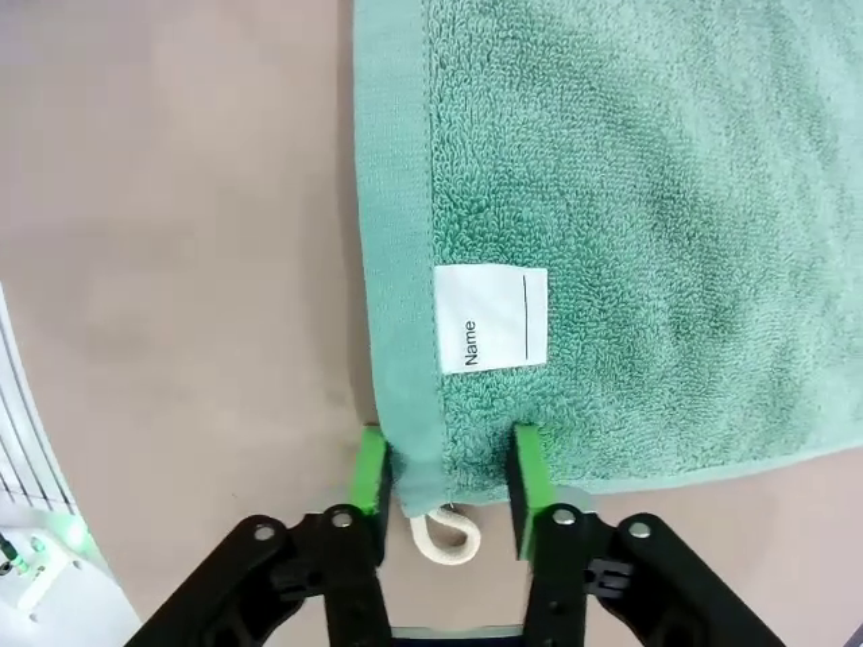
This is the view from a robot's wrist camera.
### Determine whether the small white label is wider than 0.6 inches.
yes

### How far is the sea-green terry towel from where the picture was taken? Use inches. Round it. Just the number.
5

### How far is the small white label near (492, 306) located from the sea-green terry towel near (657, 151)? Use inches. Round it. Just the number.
3

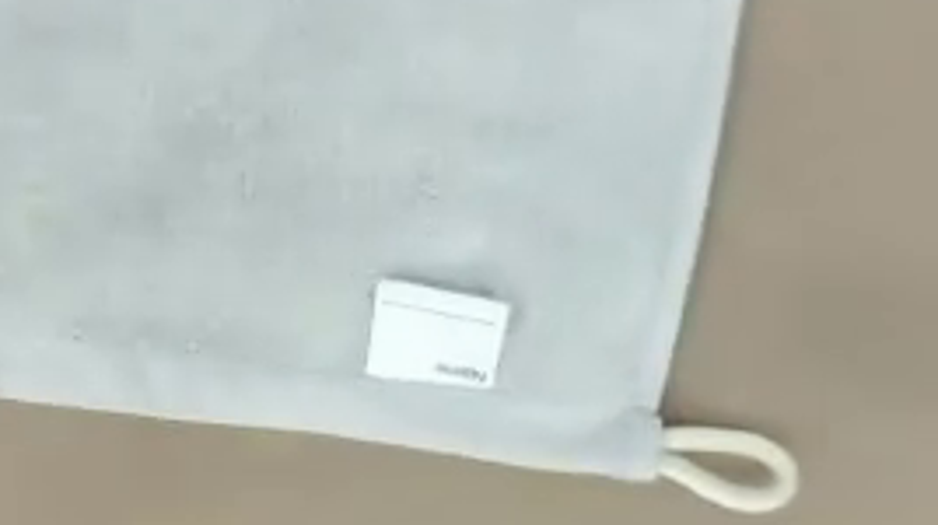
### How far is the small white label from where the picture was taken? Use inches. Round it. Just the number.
12

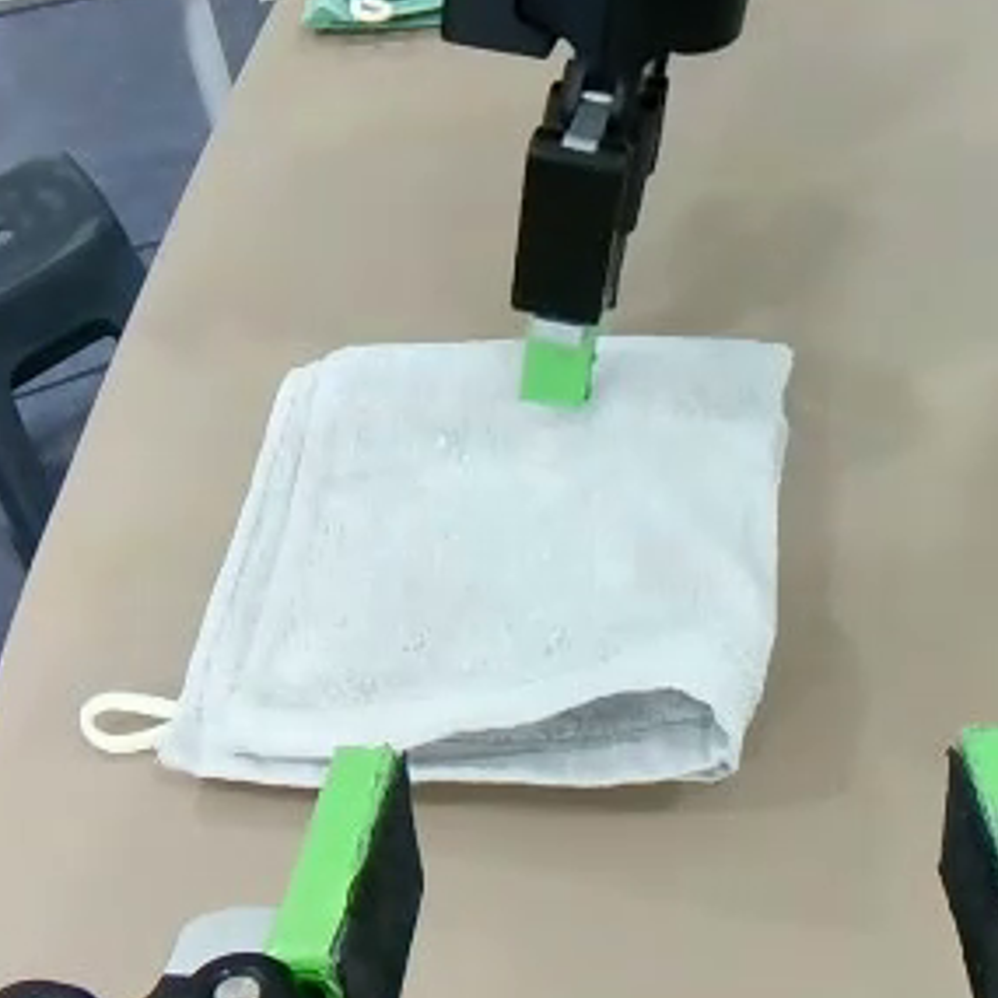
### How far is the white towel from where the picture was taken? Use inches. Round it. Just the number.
16

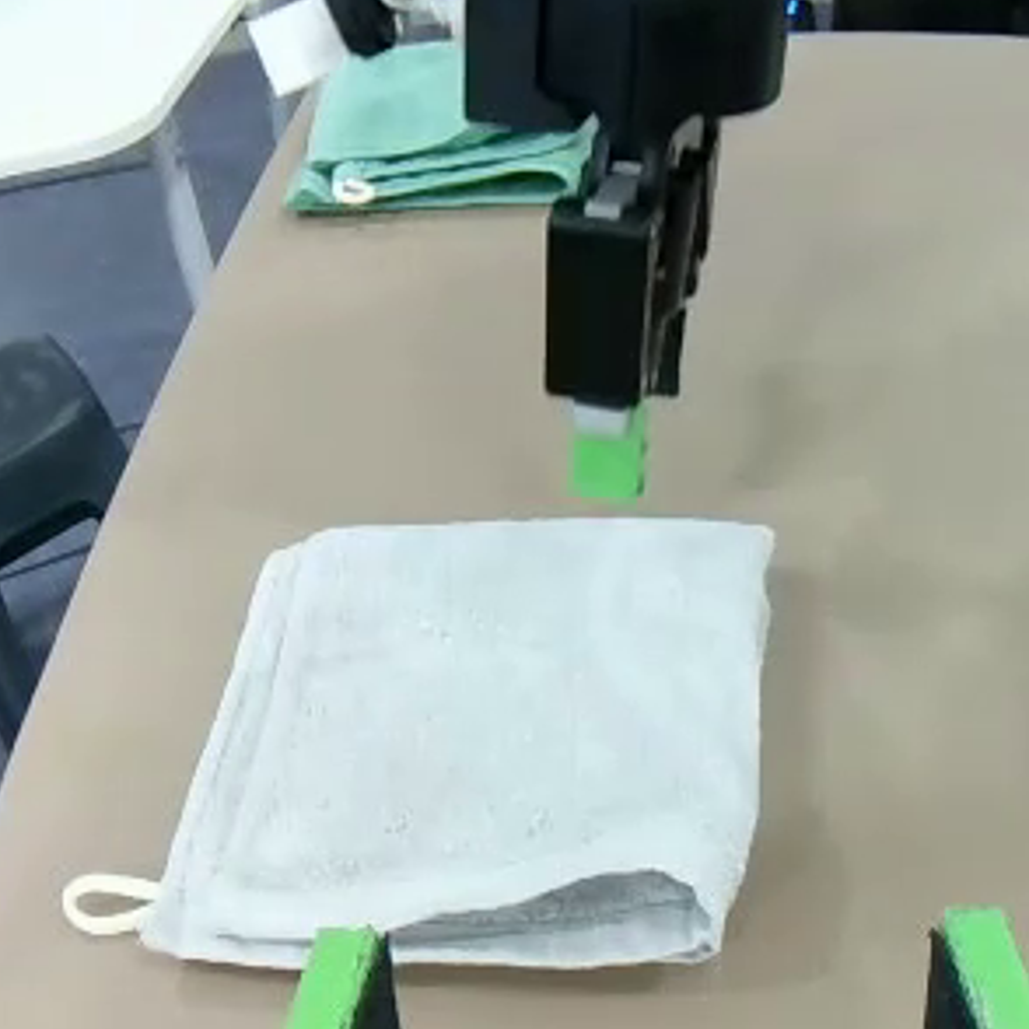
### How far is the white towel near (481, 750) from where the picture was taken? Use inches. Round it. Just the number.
17

